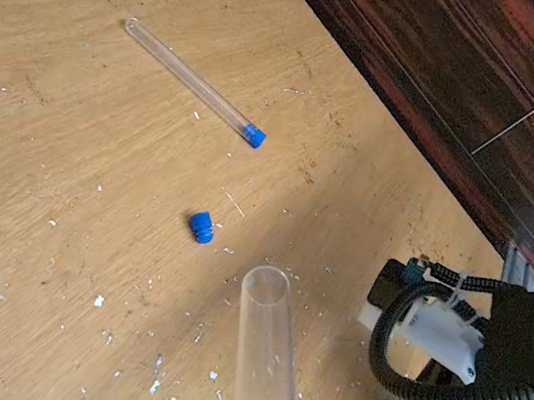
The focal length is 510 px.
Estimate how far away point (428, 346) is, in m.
0.339
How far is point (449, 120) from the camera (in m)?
0.752
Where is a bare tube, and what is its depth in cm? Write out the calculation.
Location: (139, 30)
Endpoints: (126, 20), (261, 143)
Size in the image = sqrt((261 - 126)**2 + (143 - 20)**2) = 183 px
True size ~ 16.4 cm
Depth = focal length * true size / size in the image = 510 * 16.4 / 183 = 45.7 cm
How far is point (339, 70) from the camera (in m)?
0.702
